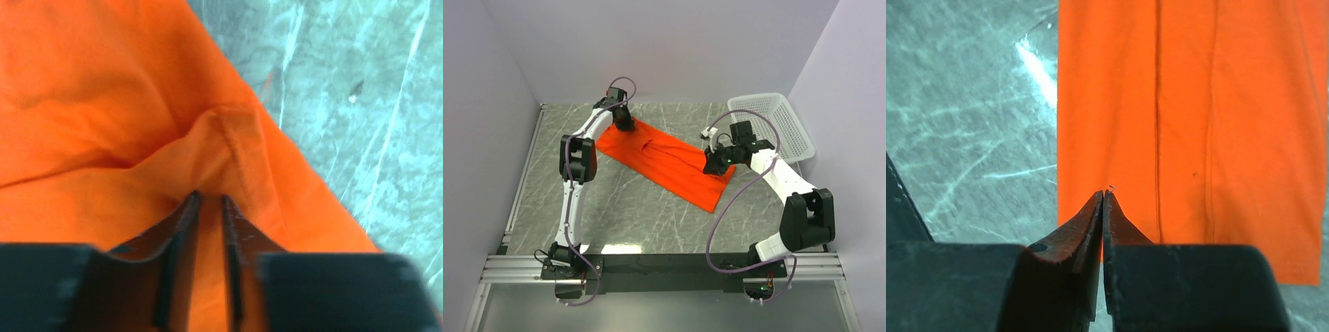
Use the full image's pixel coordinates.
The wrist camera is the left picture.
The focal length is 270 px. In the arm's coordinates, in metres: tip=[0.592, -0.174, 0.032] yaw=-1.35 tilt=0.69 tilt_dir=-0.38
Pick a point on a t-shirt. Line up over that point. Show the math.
T-shirt: pixel (104, 103)
Spot straight below the gripper: (209, 199)
Gap right in the picture ≈ -0.048 m
Gap up in the picture ≈ 0.053 m
Picture right, in the arm's axes = (cos(yaw), sin(yaw)) = (cos(-1.35), sin(-1.35)) = (0.219, -0.976)
Picture up, in the arm's axes = (-sin(yaw), cos(yaw)) = (0.976, 0.219)
Move = gap right × picture right + gap up × picture up = -0.048 × (0.219, -0.976) + 0.053 × (0.976, 0.219) = (0.041, 0.058) m
Goal = tip + move = (0.592, -0.174) + (0.041, 0.058) = (0.633, -0.116) m
Length of the move = √(0.041² + 0.058²) = 0.071 m
Already lined up (within 0.02 m)? 0.071 ≥ 0.02, so no
